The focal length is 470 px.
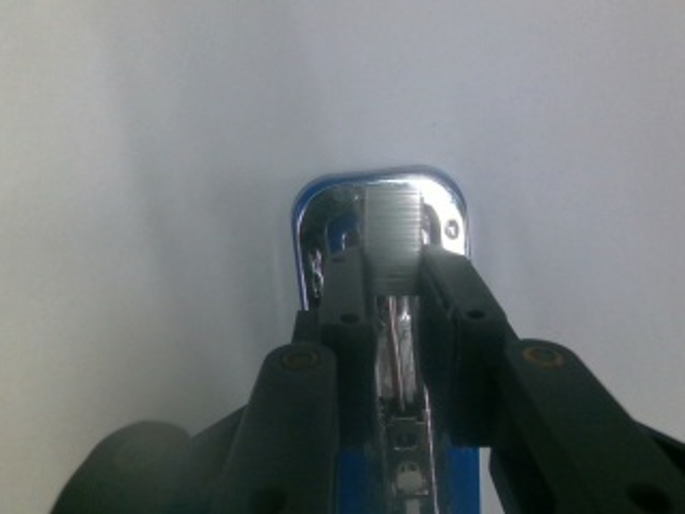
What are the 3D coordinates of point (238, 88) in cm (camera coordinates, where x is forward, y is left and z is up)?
(15.7, 3.5, 5.7)

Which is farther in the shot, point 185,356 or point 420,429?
point 185,356

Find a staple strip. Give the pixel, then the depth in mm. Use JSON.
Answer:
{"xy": [392, 230], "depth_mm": 110}

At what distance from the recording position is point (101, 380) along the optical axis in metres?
0.167

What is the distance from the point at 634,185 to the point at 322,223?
4.26 inches

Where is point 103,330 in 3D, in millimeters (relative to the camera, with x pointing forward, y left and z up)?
(166, 84, -26)

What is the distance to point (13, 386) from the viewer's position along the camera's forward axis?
0.551 ft

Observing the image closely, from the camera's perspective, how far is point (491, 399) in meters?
0.078

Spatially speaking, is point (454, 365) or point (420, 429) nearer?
point (454, 365)

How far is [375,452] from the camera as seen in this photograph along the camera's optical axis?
0.118 metres

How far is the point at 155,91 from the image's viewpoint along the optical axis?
0.157 meters

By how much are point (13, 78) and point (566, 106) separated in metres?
0.187

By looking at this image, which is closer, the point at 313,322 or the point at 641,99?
the point at 313,322

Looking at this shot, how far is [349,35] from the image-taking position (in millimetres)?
155

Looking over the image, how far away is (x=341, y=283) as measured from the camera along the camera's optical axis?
0.092 meters

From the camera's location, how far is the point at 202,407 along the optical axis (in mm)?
168

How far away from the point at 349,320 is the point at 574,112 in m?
0.123
